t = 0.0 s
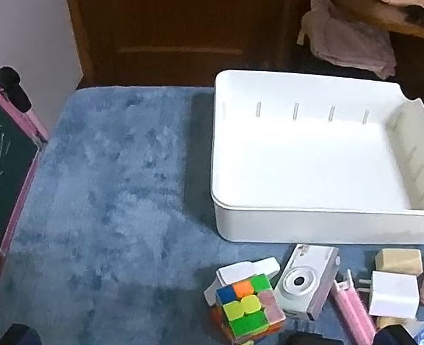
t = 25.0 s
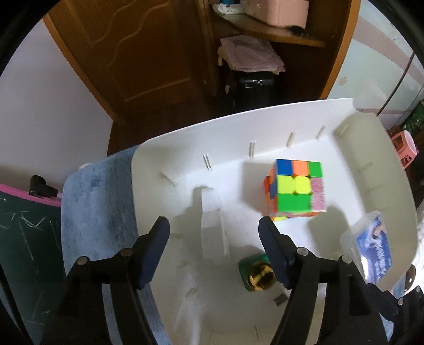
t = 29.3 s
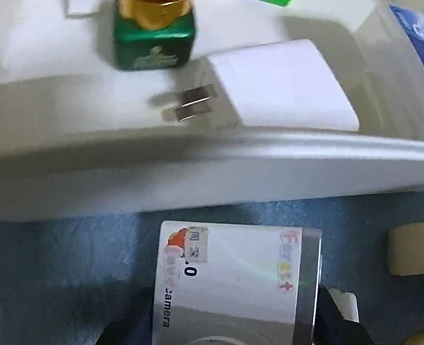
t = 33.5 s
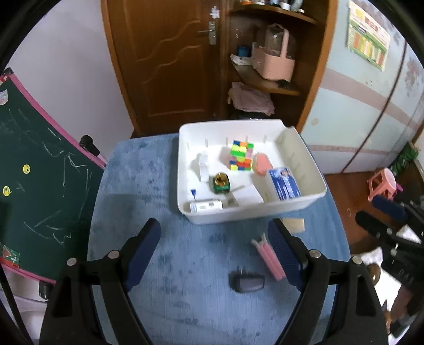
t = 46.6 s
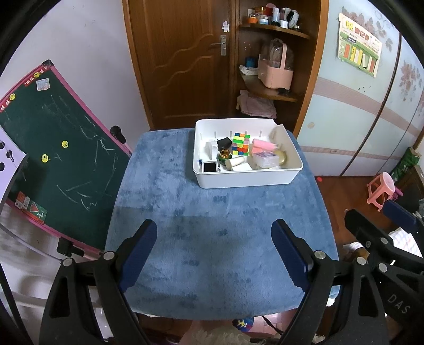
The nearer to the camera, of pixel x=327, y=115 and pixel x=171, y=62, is pixel x=327, y=115.
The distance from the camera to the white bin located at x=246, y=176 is 43 centimeters.
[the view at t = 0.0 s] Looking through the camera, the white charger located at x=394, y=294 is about 38 centimeters away.
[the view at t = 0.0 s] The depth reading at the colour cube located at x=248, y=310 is 36 centimeters.
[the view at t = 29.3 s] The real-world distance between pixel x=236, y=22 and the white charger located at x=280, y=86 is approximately 7 centimeters.
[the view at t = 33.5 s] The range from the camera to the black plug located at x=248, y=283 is 25 centimeters.
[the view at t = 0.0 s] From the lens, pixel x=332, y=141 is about 59 centimeters away.
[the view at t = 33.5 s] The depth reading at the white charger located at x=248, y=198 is 34 centimeters.
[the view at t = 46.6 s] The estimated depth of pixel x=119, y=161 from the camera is 67 centimeters.
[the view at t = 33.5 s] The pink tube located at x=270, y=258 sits 28 centimeters from the camera.
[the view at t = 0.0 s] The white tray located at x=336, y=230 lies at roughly 44 centimeters from the camera.
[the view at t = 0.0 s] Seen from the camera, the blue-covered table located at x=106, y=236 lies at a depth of 47 centimeters.
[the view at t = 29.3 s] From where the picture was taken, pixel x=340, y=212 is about 14 centimeters away.
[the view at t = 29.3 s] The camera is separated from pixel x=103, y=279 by 11 centimeters.
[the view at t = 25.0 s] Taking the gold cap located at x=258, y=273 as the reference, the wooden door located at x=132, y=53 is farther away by 56 centimeters.
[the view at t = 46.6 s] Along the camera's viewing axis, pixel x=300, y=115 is 80 centimeters out.
